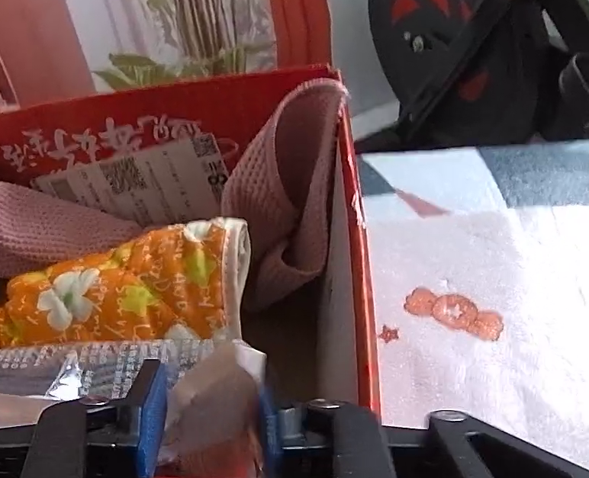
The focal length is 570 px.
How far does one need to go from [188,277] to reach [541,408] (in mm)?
194

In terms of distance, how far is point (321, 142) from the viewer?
282mm

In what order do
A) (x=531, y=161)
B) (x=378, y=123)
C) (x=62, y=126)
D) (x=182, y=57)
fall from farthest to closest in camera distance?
(x=378, y=123), (x=182, y=57), (x=531, y=161), (x=62, y=126)

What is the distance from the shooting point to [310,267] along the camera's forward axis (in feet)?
0.942

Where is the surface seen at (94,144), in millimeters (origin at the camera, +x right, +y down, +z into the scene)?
(-119, -58, 325)

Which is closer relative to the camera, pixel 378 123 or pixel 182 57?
pixel 182 57

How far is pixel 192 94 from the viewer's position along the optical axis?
30.7cm

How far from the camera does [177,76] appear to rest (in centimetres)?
80.3

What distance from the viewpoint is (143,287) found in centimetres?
25.9

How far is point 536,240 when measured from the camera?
14.28 inches

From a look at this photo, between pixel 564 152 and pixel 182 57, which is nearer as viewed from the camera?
pixel 564 152

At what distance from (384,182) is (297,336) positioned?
0.172 metres

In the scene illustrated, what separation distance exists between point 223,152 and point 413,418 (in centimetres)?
18.2

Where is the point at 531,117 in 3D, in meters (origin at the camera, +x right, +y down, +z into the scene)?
(0.412, -0.206, 0.906)

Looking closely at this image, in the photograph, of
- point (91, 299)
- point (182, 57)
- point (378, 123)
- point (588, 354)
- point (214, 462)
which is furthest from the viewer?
point (378, 123)

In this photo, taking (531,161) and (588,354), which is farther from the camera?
(531,161)

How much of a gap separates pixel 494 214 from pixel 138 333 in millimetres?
258

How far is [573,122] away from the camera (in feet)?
1.990

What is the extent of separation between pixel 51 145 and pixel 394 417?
0.255 metres

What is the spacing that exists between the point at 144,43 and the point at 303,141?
559mm

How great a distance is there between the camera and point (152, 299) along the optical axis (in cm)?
25.7

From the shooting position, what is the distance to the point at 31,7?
64.6 centimetres

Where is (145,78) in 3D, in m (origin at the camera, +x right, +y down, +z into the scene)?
(-0.211, -0.234, 0.781)
